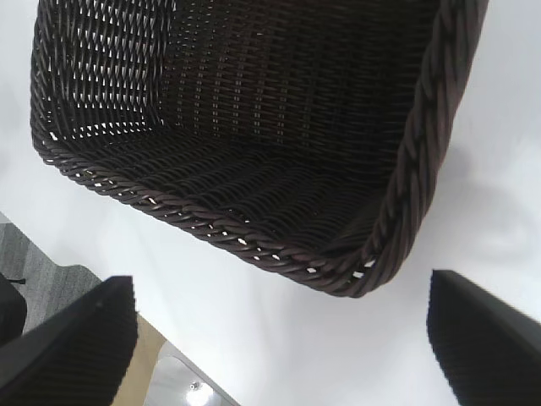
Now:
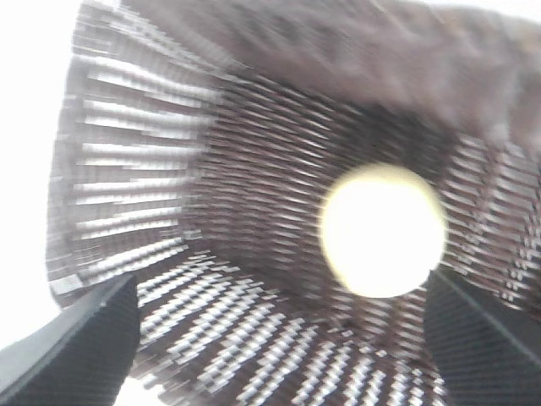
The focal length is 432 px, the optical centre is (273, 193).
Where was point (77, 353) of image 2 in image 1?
on the gripper
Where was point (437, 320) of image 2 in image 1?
on the gripper
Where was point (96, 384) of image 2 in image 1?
on the gripper
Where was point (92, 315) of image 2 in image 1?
on the gripper
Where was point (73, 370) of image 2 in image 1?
on the gripper
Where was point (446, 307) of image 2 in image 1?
on the gripper
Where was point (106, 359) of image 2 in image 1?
on the gripper
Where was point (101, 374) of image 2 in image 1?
on the gripper
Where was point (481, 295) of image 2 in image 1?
on the gripper
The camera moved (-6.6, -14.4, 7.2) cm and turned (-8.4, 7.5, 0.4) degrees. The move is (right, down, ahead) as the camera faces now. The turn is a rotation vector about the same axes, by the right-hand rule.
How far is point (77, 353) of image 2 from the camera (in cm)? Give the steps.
In image 1: it moves with the camera, so can't triangulate
Estimated depth ≈ 8.6 cm
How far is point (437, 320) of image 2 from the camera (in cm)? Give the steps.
In image 1: it moves with the camera, so can't triangulate
Estimated depth ≈ 11.1 cm
